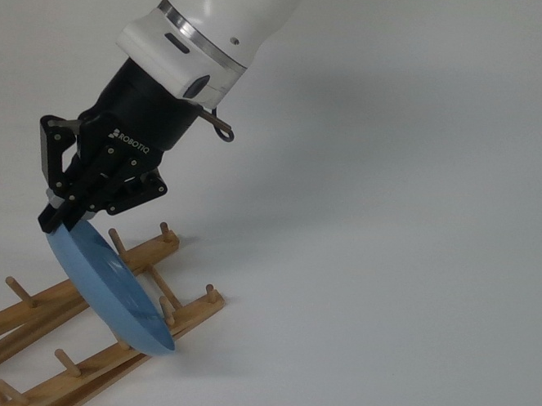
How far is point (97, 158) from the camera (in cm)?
61.9
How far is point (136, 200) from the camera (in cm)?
67.2
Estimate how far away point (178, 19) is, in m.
0.57
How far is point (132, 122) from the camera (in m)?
0.60
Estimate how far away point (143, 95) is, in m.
0.59
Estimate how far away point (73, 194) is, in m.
0.64
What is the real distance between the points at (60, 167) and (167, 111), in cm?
10.4
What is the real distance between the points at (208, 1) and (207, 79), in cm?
6.1
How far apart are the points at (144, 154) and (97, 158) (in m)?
0.04
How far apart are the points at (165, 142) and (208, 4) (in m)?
0.12
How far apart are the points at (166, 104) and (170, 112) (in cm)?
0.8
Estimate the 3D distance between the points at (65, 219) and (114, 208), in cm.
4.3
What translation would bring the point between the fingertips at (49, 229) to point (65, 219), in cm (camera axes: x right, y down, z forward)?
1.7, -0.9, -0.6
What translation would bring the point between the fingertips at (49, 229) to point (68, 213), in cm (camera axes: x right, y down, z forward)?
1.9, -1.4, -0.5
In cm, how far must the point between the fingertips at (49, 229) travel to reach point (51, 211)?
2.4
